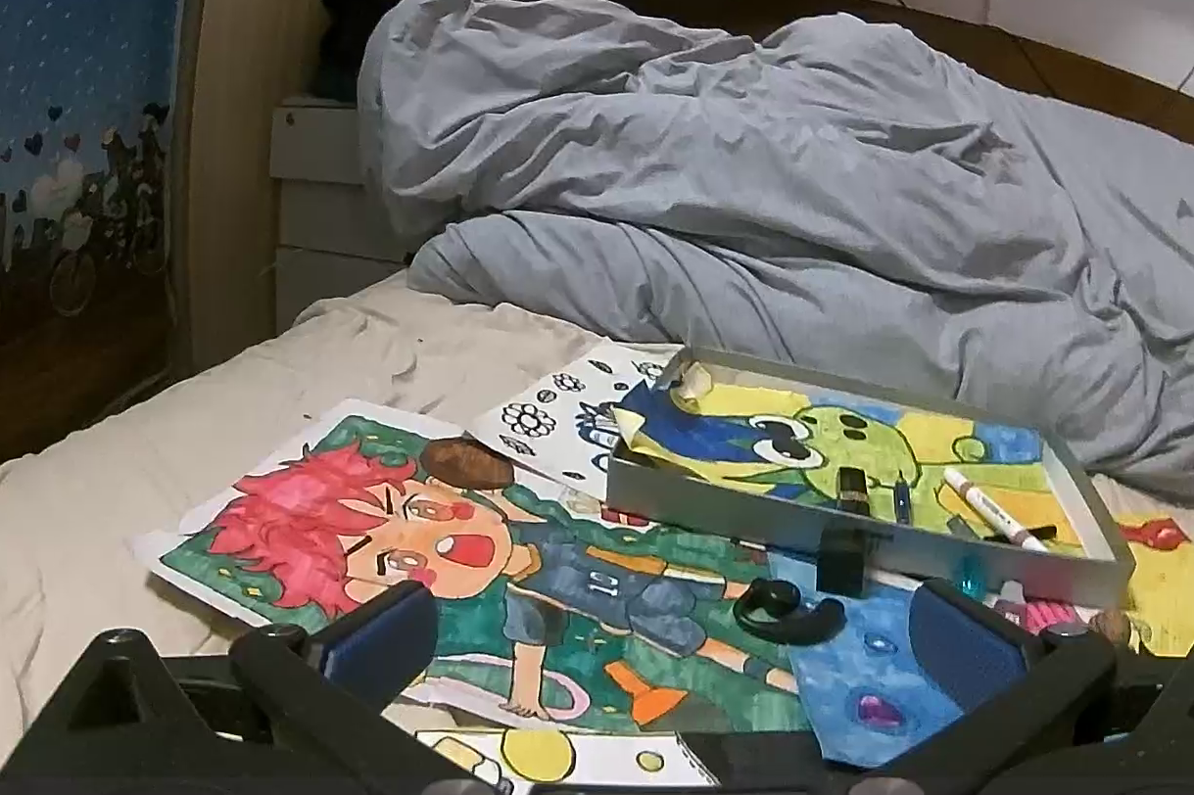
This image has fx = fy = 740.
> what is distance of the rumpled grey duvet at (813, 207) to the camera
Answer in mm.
~692 mm
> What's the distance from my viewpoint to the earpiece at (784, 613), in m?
~0.378 m
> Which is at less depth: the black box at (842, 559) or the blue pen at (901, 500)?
the black box
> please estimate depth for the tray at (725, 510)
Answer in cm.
~43.5 cm
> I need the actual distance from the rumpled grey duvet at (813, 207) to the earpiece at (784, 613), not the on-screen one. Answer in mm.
~446 mm
